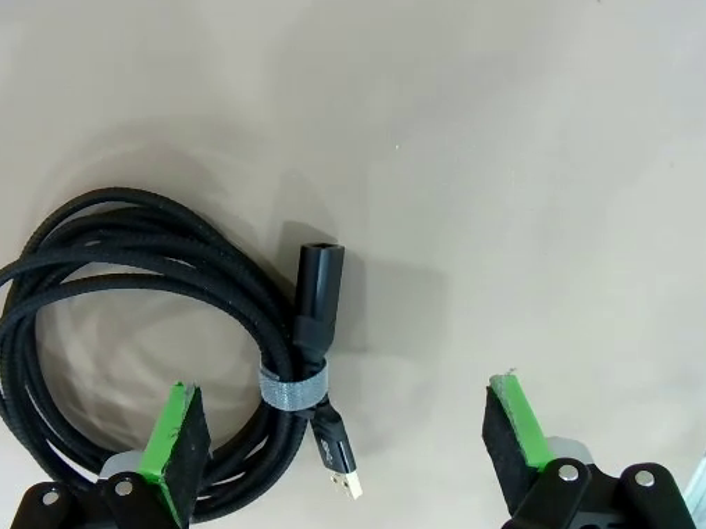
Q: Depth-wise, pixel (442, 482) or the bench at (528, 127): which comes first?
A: The bench at (528, 127).
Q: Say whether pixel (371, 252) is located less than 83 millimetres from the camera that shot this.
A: Nope.
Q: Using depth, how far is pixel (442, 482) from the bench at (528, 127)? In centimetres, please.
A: 14.8 centimetres.
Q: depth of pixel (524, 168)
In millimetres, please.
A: 156 millimetres.
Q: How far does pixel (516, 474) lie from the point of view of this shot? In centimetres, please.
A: 10.8 centimetres.
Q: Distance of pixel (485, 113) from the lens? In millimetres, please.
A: 149 millimetres.
